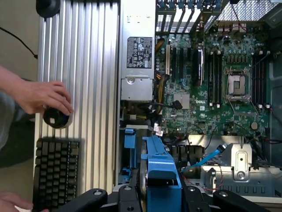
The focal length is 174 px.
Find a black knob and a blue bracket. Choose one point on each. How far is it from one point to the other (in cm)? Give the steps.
Black knob: pixel (56, 118), depth: about 47.5 cm
Blue bracket: pixel (161, 170), depth: about 10.3 cm
Gap across the image: about 24.4 cm
Depth gap = 47.5 - 10.3 = 37.2 cm
Total distance = sqrt(gap across the image^2 + depth gap^2) = sqrt(24.4^2 + 37.2^2) = 44.5 cm
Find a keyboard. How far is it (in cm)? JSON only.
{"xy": [55, 170], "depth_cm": 48.6}
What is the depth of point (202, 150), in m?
0.415
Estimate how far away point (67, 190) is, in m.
0.489
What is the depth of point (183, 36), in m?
0.500
